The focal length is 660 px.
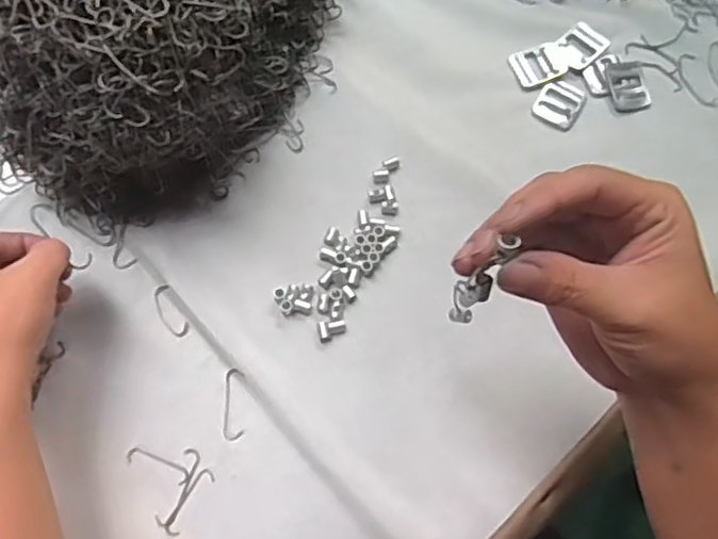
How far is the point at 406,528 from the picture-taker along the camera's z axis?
402 millimetres

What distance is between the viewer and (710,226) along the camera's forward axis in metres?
0.52

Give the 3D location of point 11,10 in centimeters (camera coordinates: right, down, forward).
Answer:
(-19.5, -14.5, 36.9)

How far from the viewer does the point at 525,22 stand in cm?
54.5

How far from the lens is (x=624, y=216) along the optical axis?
25.5 cm

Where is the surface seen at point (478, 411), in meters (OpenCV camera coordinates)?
(0.079, 0.094, 0.436)

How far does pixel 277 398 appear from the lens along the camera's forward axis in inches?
16.95

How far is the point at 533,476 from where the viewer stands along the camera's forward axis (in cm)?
41.8

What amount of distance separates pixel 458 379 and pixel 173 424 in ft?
0.62

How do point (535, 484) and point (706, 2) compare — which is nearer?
point (535, 484)

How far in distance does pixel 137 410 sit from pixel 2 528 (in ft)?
0.38

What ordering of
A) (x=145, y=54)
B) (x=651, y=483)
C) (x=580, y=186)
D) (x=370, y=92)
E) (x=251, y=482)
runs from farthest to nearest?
(x=370, y=92), (x=251, y=482), (x=145, y=54), (x=651, y=483), (x=580, y=186)

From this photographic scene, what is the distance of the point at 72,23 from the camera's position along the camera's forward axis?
366mm

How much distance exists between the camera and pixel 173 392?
1.408 feet

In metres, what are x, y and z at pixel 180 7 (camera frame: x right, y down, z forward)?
(-0.103, -0.151, 0.381)

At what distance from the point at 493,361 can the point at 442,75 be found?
0.23 meters

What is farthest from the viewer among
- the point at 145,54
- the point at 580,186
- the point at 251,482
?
the point at 251,482

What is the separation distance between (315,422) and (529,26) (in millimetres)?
363

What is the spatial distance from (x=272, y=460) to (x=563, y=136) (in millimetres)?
324

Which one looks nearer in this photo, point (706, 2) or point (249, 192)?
point (249, 192)

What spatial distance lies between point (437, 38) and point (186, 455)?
37.0 cm

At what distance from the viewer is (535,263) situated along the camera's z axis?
24.0 centimetres

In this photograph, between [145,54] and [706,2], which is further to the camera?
[706,2]
